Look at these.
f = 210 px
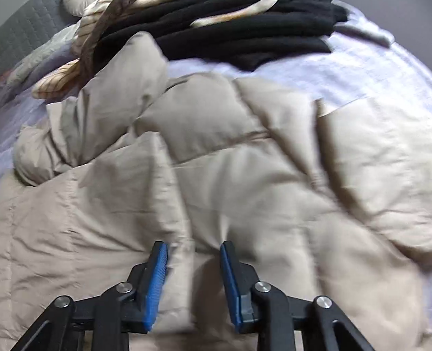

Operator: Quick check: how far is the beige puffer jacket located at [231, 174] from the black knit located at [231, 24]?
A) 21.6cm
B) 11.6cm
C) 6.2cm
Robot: A
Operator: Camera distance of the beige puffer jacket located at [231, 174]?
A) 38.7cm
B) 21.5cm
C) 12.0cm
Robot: C
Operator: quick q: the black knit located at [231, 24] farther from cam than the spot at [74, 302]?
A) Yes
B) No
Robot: A
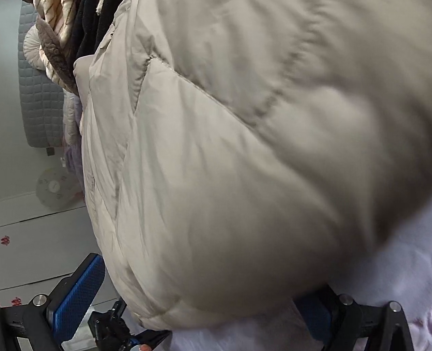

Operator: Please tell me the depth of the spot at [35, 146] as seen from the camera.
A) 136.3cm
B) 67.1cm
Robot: A
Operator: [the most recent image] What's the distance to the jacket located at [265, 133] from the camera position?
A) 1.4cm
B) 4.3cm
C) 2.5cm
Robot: B
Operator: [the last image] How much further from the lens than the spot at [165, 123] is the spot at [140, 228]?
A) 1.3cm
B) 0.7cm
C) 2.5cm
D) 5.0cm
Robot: C
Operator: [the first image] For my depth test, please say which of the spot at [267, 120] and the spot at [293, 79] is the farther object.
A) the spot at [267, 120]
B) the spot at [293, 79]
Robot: B
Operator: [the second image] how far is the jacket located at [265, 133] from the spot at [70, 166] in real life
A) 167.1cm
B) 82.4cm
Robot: A
